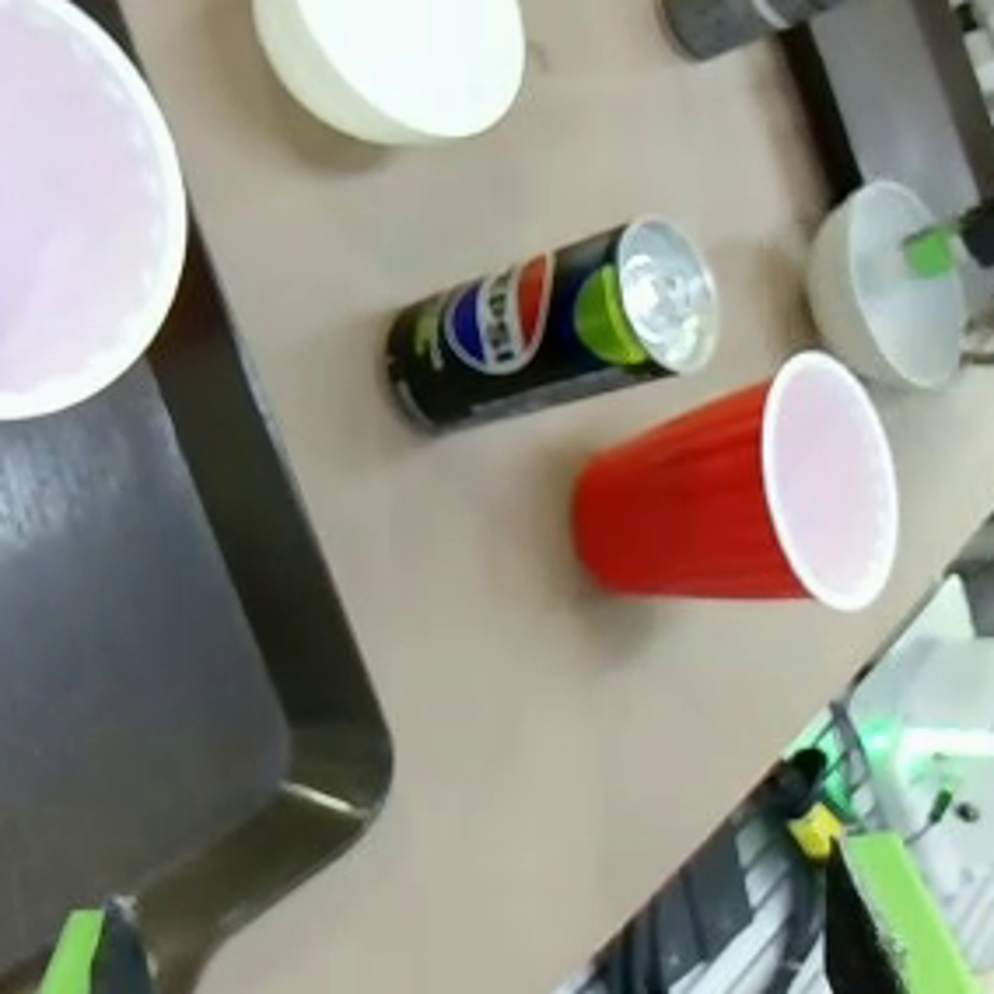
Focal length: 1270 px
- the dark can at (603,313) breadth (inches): 2
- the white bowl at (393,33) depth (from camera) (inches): 18
